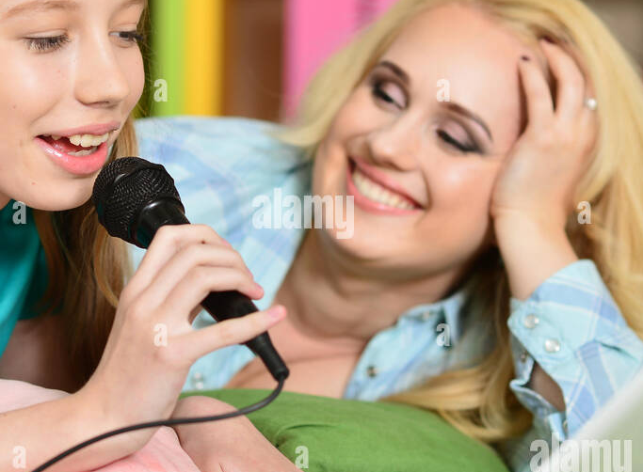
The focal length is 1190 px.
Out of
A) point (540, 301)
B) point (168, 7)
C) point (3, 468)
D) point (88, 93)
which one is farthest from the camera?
point (168, 7)

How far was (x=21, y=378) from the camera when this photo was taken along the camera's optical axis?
1314mm

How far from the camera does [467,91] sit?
4.77 feet

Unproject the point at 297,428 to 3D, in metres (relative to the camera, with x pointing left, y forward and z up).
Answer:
(0.02, 1.09, -0.18)

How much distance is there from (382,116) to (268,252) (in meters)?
0.25

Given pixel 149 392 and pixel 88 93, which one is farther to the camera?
pixel 88 93

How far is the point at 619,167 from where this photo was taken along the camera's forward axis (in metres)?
1.56

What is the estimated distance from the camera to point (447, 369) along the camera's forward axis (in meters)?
1.52

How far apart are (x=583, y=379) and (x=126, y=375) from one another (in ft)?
2.19

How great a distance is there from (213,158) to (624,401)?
1018mm

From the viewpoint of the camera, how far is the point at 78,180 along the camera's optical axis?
1.03m

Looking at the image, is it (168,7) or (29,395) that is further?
(168,7)

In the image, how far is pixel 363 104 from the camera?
1.50 metres

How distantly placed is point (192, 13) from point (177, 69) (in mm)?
114

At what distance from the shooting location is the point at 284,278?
163cm

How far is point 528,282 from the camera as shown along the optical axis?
1407 mm

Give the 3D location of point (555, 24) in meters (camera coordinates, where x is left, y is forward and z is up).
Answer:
(-0.31, 1.57, 0.28)

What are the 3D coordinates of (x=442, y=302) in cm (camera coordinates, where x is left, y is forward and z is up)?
(-16, 155, -9)

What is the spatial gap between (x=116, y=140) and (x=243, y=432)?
1.01 feet

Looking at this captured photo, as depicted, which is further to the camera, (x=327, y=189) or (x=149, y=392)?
(x=327, y=189)

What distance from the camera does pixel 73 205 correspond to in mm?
1037

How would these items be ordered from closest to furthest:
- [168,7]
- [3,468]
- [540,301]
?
1. [3,468]
2. [540,301]
3. [168,7]

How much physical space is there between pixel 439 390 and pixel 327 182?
0.30 m
